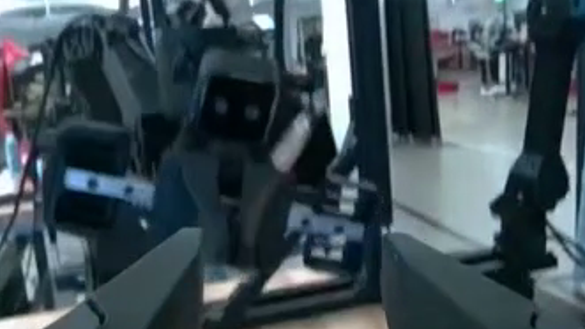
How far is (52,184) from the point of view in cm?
29.1

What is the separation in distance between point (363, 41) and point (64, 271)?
247.1cm

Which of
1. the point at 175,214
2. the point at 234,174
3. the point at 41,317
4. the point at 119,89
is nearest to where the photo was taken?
the point at 175,214

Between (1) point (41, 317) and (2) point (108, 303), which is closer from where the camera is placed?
(2) point (108, 303)

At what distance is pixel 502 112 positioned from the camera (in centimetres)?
556.8

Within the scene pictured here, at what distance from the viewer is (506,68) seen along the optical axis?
18.287 feet

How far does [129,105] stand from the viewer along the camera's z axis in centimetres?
48.4

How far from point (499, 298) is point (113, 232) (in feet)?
0.857

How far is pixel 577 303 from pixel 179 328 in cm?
296.5

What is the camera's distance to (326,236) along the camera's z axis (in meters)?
0.336

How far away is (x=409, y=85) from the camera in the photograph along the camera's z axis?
5.431m

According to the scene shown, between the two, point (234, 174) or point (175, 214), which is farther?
point (234, 174)

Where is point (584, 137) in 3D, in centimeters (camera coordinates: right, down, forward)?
(119.6, -11.3, 245.9)

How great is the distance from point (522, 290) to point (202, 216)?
2.387 feet

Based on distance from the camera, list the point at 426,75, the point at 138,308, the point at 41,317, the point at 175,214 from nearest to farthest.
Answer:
the point at 138,308
the point at 175,214
the point at 41,317
the point at 426,75

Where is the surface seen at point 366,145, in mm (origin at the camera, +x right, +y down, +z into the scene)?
(97, -25, 780)

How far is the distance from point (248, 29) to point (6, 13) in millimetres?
5211

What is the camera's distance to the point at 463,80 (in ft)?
18.128

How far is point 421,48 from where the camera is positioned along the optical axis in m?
5.301

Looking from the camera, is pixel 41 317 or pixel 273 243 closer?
pixel 273 243

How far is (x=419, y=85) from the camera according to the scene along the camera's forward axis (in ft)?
17.722

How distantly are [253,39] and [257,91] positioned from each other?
2.71 inches

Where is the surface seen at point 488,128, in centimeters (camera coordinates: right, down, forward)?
(181.6, -33.7, 550.9)
